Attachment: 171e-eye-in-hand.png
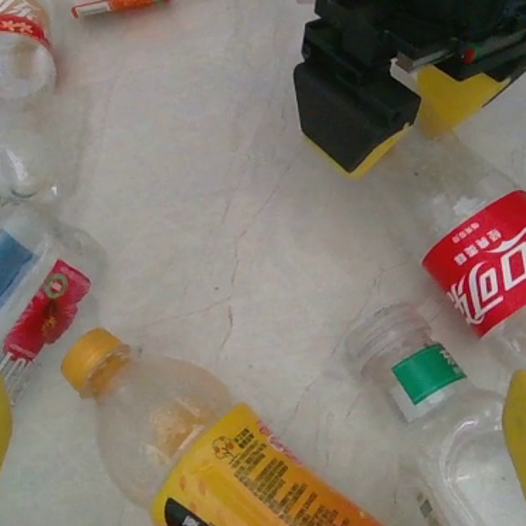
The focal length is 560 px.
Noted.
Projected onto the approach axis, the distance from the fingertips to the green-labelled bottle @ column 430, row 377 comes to 4.5 in.
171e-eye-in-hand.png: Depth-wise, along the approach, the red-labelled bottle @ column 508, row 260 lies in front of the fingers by 5.7 in.
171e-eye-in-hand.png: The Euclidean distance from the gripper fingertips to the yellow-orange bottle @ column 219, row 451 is 6.0 in.
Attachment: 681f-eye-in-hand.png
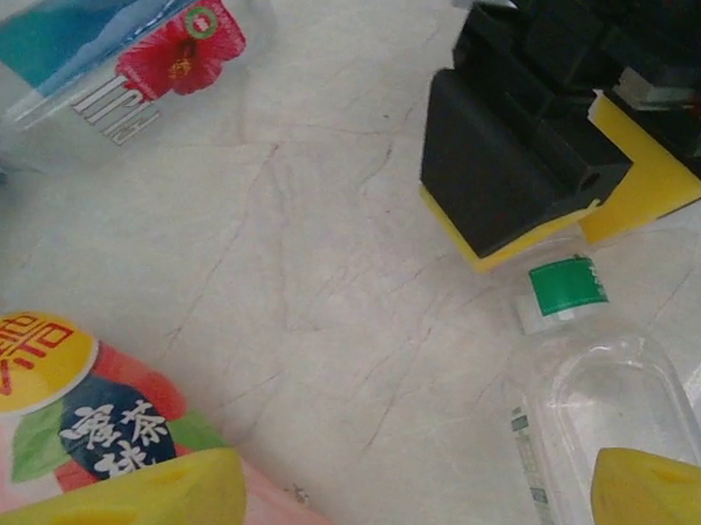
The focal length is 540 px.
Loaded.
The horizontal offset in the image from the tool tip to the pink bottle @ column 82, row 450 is 4.2 in left.
